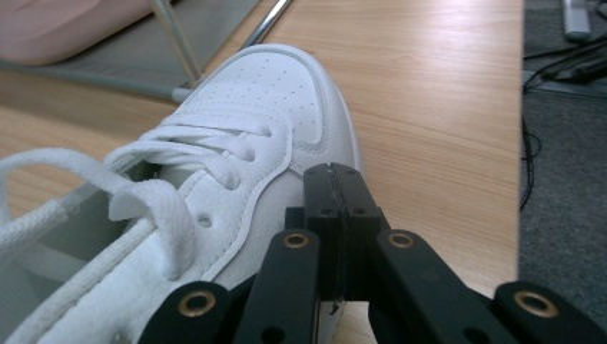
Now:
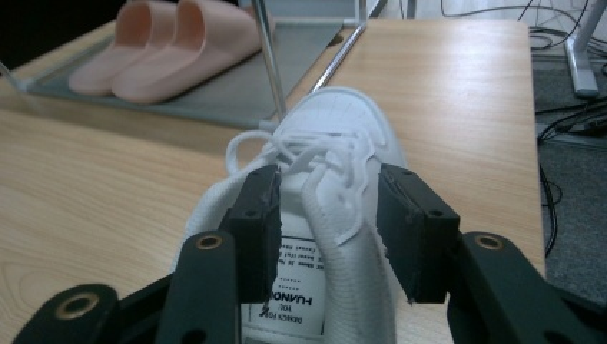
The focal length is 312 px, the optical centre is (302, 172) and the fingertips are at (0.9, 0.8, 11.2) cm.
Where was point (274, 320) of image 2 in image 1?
out of view
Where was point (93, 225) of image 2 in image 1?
out of view
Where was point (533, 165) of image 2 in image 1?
[515, 147]
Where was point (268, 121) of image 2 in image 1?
[185, 88]
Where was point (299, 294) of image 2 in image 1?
out of view
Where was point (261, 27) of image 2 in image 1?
out of view
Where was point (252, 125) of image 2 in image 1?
[165, 94]
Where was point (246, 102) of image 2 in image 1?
[165, 62]
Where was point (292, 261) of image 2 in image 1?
out of view
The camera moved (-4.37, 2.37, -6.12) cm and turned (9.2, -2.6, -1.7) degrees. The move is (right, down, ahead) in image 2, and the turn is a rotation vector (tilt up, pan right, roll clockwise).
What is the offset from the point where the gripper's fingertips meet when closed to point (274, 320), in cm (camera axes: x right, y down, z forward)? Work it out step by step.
Same point in image 1: out of view, so can't triangulate
Depth ≈ 11.5 cm
Right of the camera = (x - centre x) * depth / focal length = (274 - 302) * 11.5 / 312 = -1.0 cm
Down from the camera = (y - centre y) * depth / focal length = (320 - 172) * 11.5 / 312 = 5.5 cm
From the fingertips = (right, down, depth) - fingertips = (-1.0, 5.5, 11.5) - (0.9, 0.8, 11.2) = (-1.9, 4.7, 0.3) cm
Would the fingertips close on that exact spot? no
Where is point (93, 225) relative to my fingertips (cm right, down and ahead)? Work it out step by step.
Same point in image 1: out of view, so can't triangulate
Depth ≈ 26.2 cm
Right of the camera ≈ -17.7 cm
Down from the camera ≈ 4.5 cm
From the fingertips = (right, down, depth) - fingertips = (-17.7, 4.5, 26.2) - (0.9, 0.8, 11.2) = (-18.6, 3.7, 15.0) cm
Would the fingertips close on that exact spot? no
